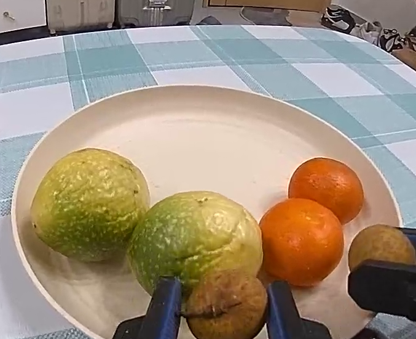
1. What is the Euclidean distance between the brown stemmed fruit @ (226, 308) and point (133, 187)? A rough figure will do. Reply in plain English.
The direct distance between the brown stemmed fruit @ (226, 308) and point (133, 187) works out to 85 millimetres.
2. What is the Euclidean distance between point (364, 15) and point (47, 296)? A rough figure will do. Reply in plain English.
The direct distance between point (364, 15) and point (47, 296) works out to 3021 millimetres.
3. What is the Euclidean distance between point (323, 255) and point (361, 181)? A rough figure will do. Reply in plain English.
The direct distance between point (323, 255) and point (361, 181) works out to 89 millimetres.
